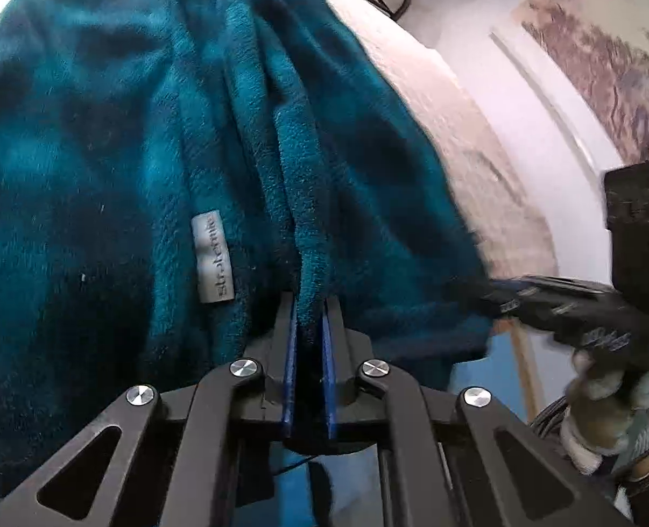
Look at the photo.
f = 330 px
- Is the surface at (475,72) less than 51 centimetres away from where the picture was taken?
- no
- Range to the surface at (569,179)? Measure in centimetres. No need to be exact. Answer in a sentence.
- The depth of the surface at (569,179) is 87 centimetres.
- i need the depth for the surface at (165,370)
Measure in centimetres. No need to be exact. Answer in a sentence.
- From the viewpoint of this photo, the surface at (165,370) is 10 centimetres away.
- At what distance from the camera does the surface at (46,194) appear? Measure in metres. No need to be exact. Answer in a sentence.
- In this image, the depth of the surface at (46,194) is roughly 0.08 metres.
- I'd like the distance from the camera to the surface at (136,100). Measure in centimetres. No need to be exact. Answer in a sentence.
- Along the camera's viewing axis, the surface at (136,100) is 11 centimetres out.
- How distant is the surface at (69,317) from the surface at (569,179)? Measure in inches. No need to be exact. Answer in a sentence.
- The direct distance between the surface at (569,179) and the surface at (69,317) works out to 49 inches.
